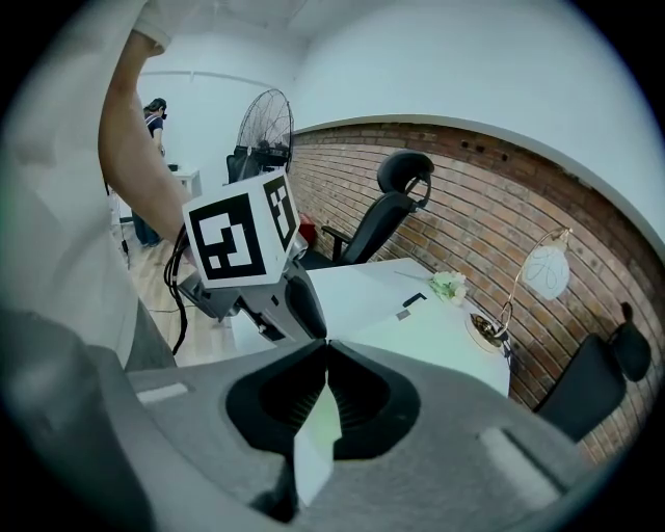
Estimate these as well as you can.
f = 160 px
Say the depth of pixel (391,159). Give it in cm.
39.2 cm

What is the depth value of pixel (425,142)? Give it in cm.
63.0 cm

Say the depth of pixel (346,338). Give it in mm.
274 mm

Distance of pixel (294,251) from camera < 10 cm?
no

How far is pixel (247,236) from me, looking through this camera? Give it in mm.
86 mm

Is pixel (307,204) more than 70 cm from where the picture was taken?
yes

